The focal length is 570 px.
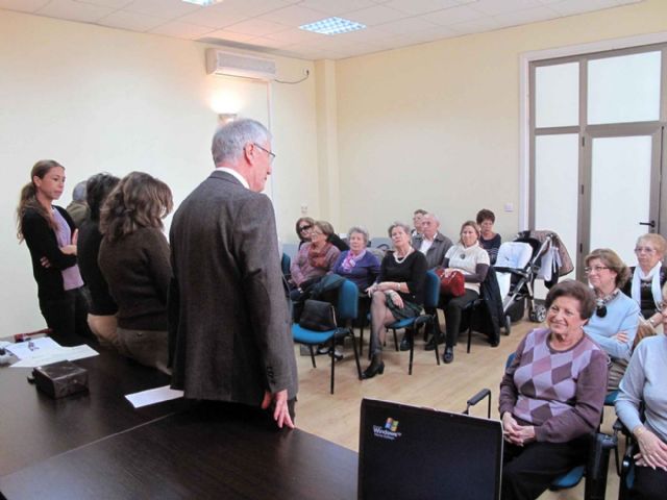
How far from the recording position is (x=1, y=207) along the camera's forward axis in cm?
505

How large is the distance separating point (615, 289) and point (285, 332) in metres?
2.25

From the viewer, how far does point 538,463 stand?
215cm

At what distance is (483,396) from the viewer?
2.44m

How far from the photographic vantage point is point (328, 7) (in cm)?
528

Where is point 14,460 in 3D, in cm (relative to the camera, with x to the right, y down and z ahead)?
(-88, 58, 156)

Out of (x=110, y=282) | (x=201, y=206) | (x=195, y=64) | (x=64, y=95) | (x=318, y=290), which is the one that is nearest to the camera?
(x=201, y=206)

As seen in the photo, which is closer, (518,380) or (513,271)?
(518,380)

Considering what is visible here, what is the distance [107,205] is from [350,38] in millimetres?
5074

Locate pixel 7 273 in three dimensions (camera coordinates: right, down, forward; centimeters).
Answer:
(-296, 21, 514)

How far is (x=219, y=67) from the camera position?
654 cm

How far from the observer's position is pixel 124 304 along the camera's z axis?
2246 mm

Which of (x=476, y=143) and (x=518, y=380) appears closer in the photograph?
(x=518, y=380)

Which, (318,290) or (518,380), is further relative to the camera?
(318,290)

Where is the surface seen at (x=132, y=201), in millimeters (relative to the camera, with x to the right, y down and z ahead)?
(-763, -184, 2150)

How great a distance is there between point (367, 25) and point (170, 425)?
209 inches

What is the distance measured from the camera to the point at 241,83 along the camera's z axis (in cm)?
699

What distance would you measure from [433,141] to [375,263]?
8.93ft

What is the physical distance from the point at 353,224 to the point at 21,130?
437cm

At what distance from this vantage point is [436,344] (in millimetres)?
4727

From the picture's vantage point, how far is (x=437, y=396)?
4016 mm

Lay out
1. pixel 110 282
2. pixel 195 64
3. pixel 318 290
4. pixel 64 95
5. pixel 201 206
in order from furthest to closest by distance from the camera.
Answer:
1. pixel 195 64
2. pixel 64 95
3. pixel 318 290
4. pixel 110 282
5. pixel 201 206

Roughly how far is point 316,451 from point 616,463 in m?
2.07
